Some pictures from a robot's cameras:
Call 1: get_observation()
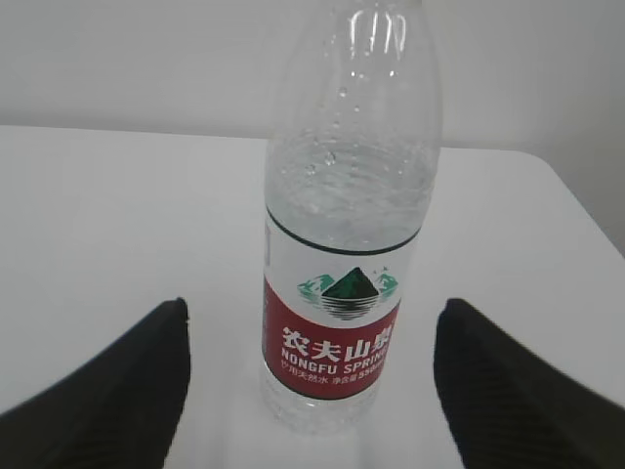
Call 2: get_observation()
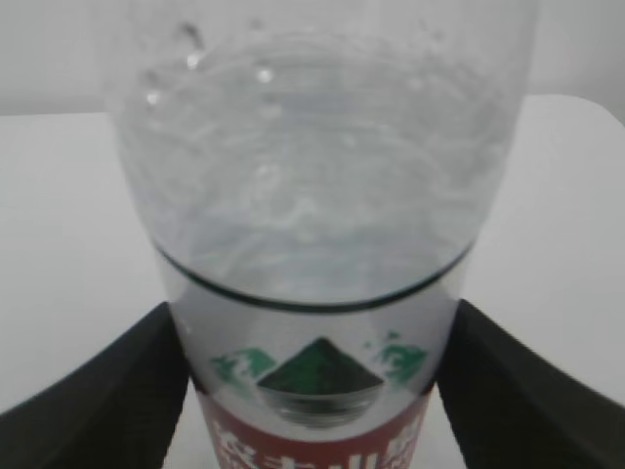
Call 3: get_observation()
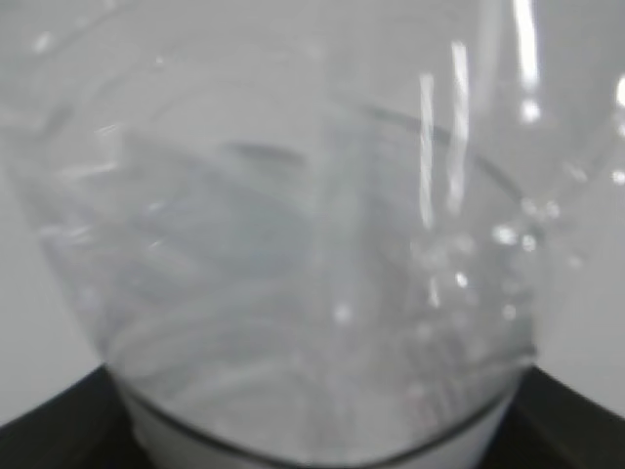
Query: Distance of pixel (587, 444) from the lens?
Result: about 0.062 m
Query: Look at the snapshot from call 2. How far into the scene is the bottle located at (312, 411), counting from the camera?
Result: about 0.084 m
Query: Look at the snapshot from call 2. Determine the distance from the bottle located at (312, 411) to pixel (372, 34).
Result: about 0.345 m
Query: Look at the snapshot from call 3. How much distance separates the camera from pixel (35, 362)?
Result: about 0.237 m
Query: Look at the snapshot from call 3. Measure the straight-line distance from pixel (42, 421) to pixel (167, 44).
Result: about 0.293 m
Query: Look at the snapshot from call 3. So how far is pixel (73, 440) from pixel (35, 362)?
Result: about 0.206 m
